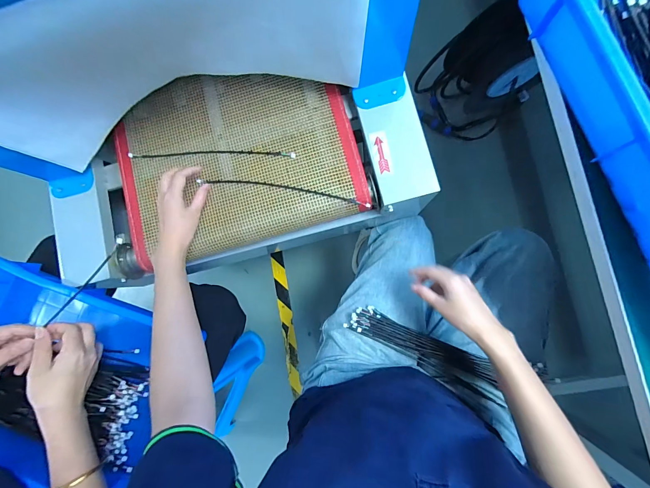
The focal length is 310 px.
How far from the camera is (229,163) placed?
50.0cm

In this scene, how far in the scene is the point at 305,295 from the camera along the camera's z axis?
1.049 m

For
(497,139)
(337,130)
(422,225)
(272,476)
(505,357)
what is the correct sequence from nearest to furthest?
(272,476) < (505,357) < (337,130) < (422,225) < (497,139)

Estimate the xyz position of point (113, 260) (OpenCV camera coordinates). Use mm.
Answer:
(-338, 26, 490)

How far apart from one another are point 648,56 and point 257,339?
1.034 m

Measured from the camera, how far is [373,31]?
0.365 meters

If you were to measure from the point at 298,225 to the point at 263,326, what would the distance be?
74.6 centimetres

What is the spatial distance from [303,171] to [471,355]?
0.388m

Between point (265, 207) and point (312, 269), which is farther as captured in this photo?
point (312, 269)

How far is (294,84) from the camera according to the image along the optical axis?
511 mm

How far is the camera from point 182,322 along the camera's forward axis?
1.264 feet

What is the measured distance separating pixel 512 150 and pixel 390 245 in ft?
2.270

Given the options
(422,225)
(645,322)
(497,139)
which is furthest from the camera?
(497,139)

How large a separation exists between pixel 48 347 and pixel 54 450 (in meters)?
0.132

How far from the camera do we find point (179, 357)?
0.363 meters

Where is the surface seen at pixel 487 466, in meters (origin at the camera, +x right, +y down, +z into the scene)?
(0.150, 0.205, 0.282)

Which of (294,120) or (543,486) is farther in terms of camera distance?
(294,120)

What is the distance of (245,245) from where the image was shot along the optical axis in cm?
50.9

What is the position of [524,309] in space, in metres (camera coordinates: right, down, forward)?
(0.303, 0.099, 0.464)

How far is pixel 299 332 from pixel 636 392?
83.9 cm

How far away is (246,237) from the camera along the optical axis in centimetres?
50.4

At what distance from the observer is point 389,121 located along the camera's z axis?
465mm

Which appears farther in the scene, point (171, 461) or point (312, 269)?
point (312, 269)
